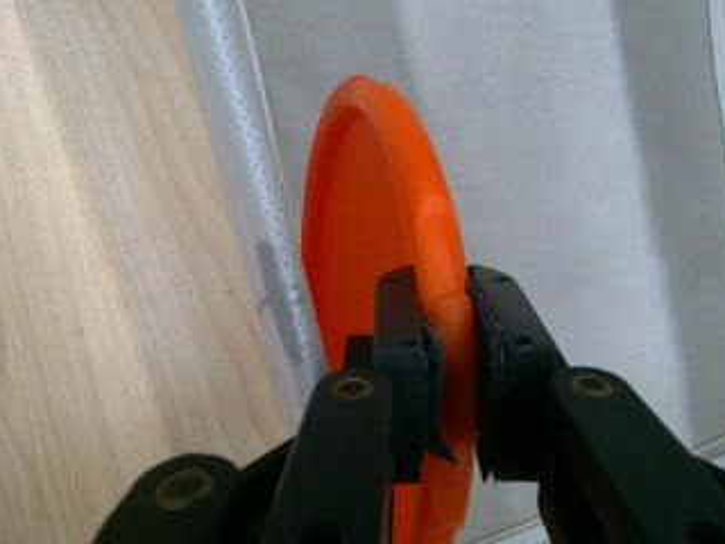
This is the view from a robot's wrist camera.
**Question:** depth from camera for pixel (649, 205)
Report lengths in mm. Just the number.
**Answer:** 280

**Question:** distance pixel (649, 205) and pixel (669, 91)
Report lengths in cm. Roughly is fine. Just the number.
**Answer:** 7

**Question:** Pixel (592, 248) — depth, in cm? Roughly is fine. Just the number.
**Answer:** 28

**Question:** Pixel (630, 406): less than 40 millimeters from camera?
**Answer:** no

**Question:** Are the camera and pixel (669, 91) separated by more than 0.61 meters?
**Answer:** no

